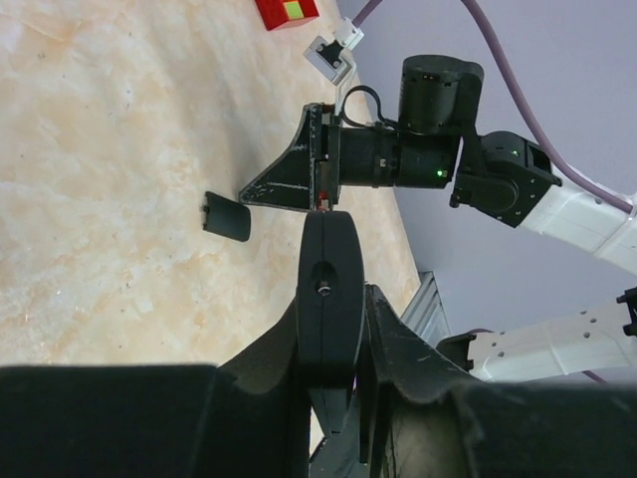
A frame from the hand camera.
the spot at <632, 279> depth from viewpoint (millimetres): 717
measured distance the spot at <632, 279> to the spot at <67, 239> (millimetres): 835
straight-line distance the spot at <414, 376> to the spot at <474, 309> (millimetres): 872
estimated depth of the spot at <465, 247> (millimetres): 845
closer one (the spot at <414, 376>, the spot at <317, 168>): spot at <414, 376>
